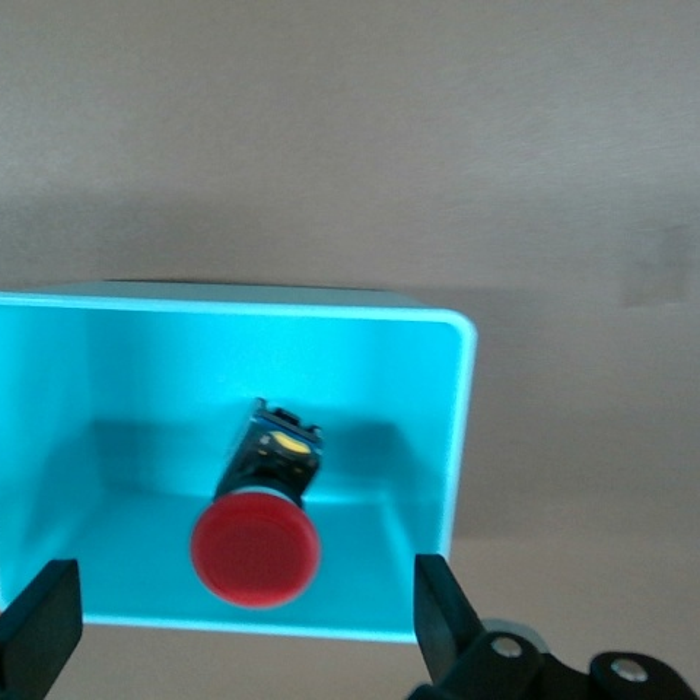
Which way and how far, on each of its three axes, should the hand travel to reach the red cap? Measure in cm.
right: 0.1 cm, then up: 0.9 cm, then back: 0.0 cm
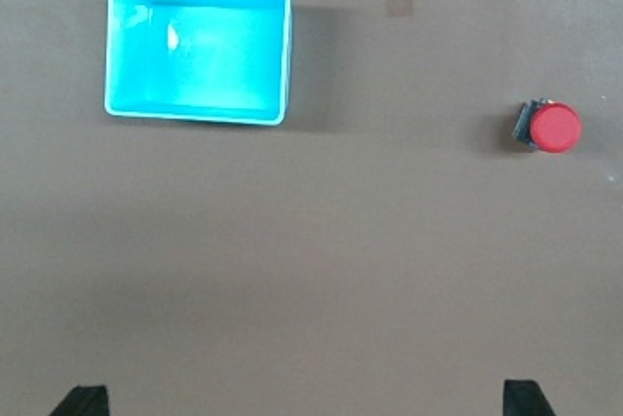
Which way and how far, on each of its three axes, should the hand travel to reach the red cap? Measure in cm.
right: 16.6 cm, then up: 5.0 cm, then forward: 35.4 cm
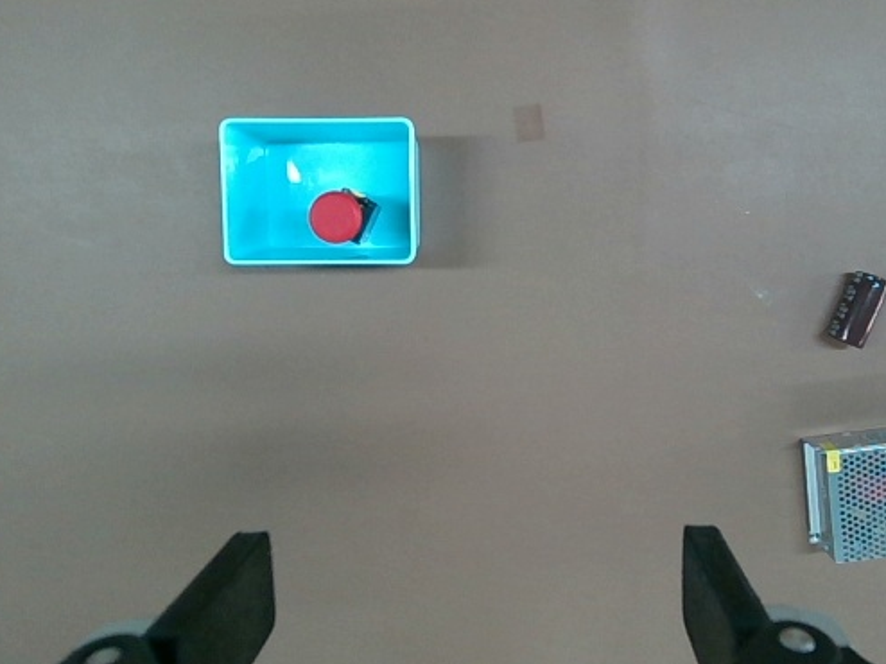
Which way and how far, on each of its three axes, should the hand travel to reach the red cap? Measure in cm.
left: 13.2 cm, then up: 8.0 cm, then forward: 35.9 cm
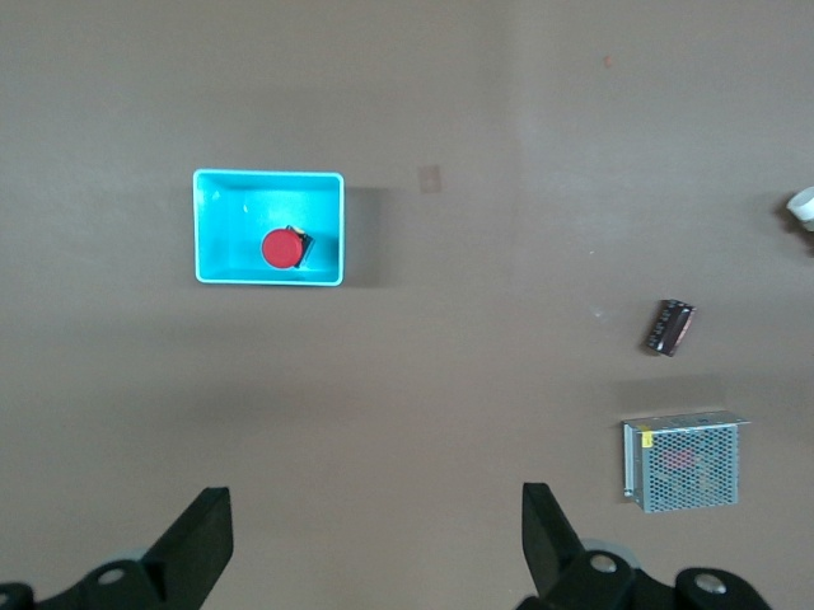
Which way and how far, on each of its three axes, should the hand travel to reach the red cap? Measure in cm.
left: 11.2 cm, then up: 10.0 cm, then forward: 31.9 cm
